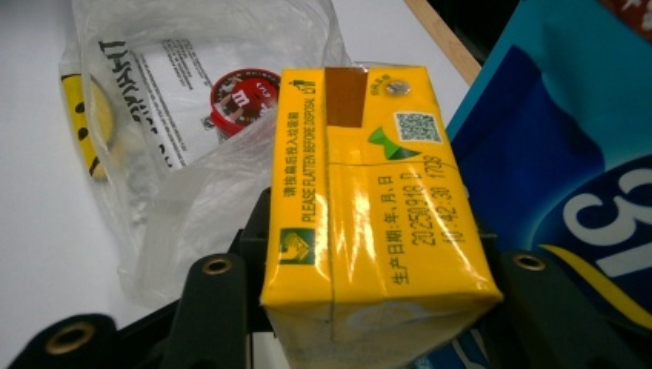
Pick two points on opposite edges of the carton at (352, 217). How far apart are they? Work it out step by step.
Real span: about 4.3 cm
Endpoints: (271, 217), (472, 217)
Apparent span = 472 - 271 = 201 px
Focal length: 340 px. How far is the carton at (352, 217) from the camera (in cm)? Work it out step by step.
Depth = focal length * real span / apparent span = 340 * 4.3 / 201 = 7.3 cm
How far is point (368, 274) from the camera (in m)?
0.065
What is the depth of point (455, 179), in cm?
7.6
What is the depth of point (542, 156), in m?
0.107
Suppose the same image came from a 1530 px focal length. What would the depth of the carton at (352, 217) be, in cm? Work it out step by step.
Depth = focal length * real span / apparent span = 1530 * 4.3 / 201 = 32.7 cm
